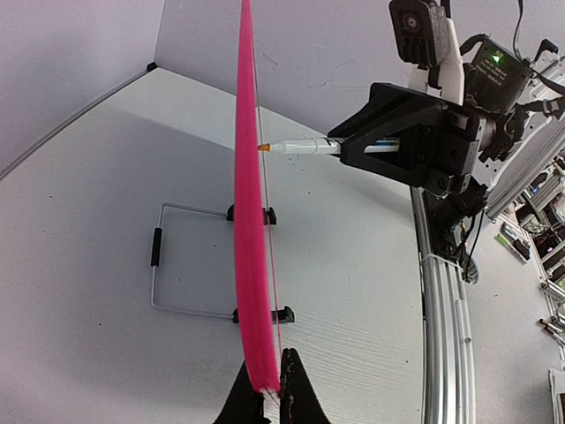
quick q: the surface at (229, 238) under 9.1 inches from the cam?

no

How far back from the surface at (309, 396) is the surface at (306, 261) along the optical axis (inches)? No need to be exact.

15

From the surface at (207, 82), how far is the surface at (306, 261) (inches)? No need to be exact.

22

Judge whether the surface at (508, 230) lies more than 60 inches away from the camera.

no

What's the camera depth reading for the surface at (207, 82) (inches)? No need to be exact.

29

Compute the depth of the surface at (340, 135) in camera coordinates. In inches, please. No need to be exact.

7

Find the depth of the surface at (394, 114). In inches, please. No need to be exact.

7

